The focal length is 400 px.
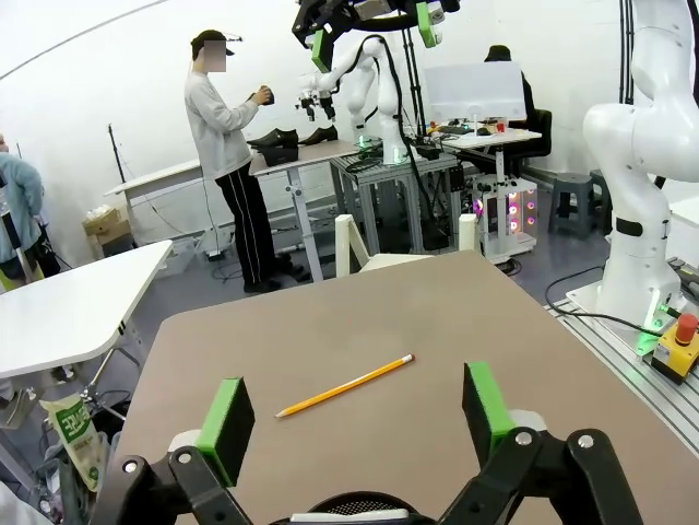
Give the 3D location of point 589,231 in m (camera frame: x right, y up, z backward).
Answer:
(1.763, 0.300, -2.584)

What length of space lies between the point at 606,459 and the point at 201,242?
370.1cm

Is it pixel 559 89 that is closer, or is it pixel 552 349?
pixel 552 349

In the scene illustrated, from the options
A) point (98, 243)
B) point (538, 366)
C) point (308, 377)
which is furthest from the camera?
point (98, 243)

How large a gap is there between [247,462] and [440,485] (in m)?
0.20

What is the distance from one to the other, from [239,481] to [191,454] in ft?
1.00

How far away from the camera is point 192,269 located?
329.7cm

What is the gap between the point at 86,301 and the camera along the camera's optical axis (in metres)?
0.82

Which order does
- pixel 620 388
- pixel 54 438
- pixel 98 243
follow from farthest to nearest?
pixel 98 243
pixel 54 438
pixel 620 388

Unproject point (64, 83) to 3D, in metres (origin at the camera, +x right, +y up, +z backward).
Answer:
(-2.911, 1.898, -2.921)

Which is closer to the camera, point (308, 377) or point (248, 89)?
point (308, 377)

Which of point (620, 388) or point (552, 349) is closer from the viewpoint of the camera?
point (620, 388)

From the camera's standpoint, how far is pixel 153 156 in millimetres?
3461

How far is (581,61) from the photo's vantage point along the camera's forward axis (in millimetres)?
2478

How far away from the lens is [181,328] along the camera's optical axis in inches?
25.03

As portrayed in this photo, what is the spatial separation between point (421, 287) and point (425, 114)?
7.469 feet

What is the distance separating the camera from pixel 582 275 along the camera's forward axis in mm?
2149

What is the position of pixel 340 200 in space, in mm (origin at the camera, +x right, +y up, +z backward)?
(-102, 574, -3174)

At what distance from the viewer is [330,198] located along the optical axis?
3997mm

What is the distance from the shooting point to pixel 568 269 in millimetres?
2241

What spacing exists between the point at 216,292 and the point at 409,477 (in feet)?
8.86

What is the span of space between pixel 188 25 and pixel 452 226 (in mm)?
3052

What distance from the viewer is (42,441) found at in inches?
63.15
